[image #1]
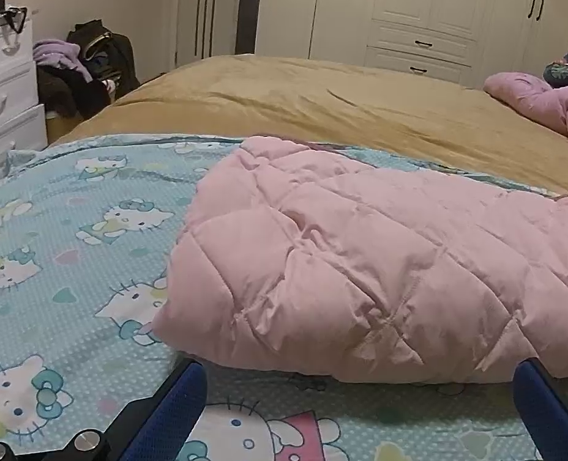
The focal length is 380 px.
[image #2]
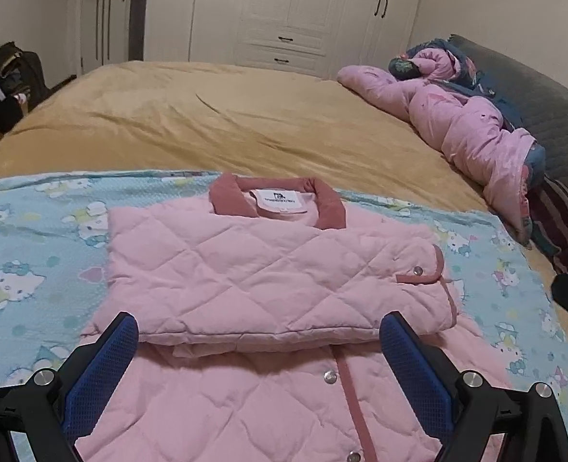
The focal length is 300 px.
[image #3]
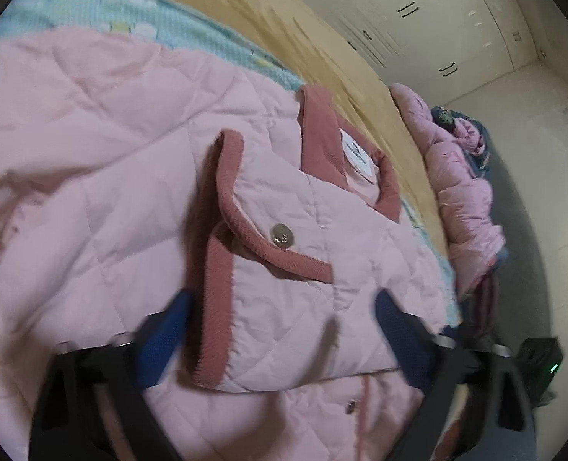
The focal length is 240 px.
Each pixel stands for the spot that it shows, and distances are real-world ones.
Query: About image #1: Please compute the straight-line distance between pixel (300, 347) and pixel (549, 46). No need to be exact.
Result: 3103 mm
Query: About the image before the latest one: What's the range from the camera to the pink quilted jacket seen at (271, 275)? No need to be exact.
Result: 321 mm
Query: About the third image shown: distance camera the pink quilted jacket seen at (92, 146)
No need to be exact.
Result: 81 mm
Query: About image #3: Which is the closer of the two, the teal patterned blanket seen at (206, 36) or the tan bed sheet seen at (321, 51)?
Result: the teal patterned blanket
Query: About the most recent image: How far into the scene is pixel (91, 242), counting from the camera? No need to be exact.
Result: 79 mm
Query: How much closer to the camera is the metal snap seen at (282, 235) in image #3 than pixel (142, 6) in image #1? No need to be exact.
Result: 2412 mm
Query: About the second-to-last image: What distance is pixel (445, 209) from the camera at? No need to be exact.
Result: 691 mm
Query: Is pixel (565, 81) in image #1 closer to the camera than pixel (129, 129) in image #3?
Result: no
